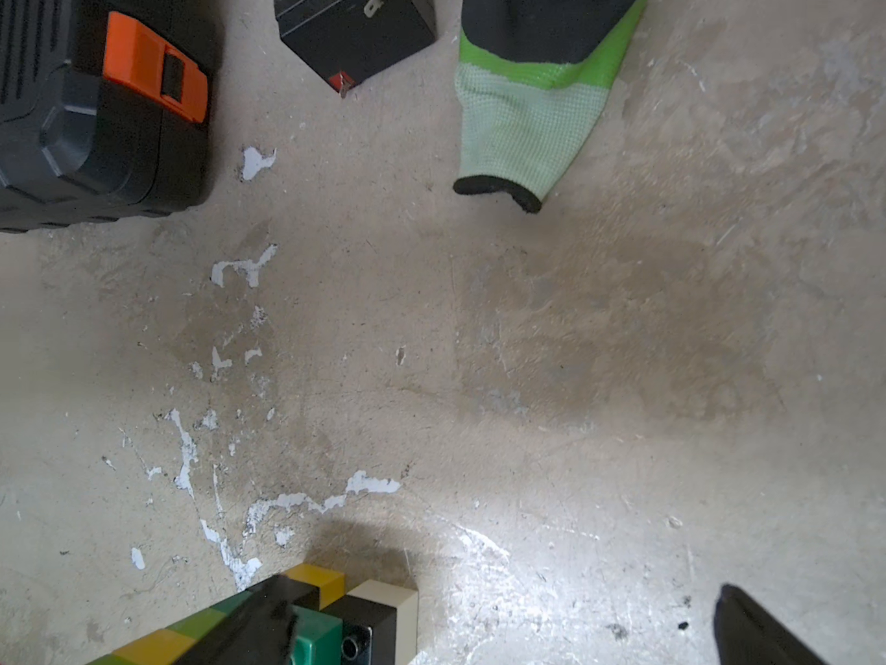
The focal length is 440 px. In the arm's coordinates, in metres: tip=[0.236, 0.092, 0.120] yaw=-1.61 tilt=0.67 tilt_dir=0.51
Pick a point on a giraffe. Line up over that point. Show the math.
Giraffe: pixel (338, 640)
Spot straight below the gripper: (589, 506)
Gap right in the image ≈ -0.103 m
Gap up in the image ≈ -0.055 m
Image right, in the arm's axes = (cos(yaw), sin(yaw)) = (cos(-1.61), sin(-1.61)) = (-0.039, -0.999)
Image up, in the arm's axes = (-sin(yaw), cos(yaw)) = (0.999, -0.039)
Move = gap right × image right + gap up × image up = -0.103 × (-0.039, -0.999) + (-0.055) × (0.999, -0.039) = (-0.051, 0.105) m
Target = tip + move = (0.236, 0.092) + (-0.051, 0.105) = (0.185, 0.197) m
Distance to move = √((-0.051)² + 0.105²) = 0.117 m
Lined up already (within 0.02 m)? 0.117 ≥ 0.02, so no
